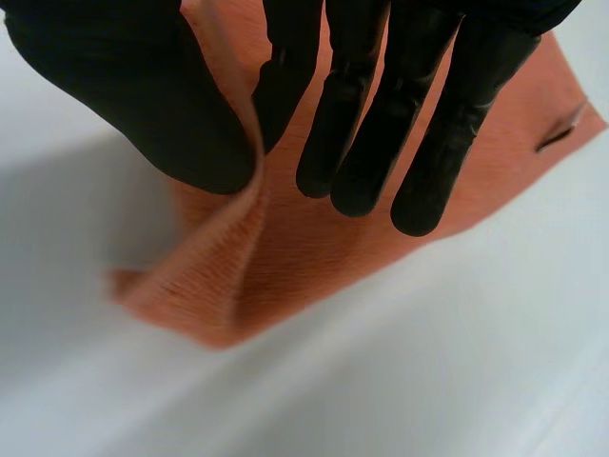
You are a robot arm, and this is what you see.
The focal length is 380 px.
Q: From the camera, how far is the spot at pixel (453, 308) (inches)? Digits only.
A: 10.0
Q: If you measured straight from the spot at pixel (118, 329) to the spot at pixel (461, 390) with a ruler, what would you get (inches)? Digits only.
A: 8.7
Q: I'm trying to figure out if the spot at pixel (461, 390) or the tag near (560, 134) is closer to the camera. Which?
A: spot at pixel (461, 390)
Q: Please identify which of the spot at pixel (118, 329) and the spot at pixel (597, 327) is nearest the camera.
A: spot at pixel (118, 329)
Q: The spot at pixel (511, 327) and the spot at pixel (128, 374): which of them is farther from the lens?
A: spot at pixel (511, 327)
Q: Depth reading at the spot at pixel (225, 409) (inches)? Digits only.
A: 7.5
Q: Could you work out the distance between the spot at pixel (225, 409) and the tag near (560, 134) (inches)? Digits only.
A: 13.3
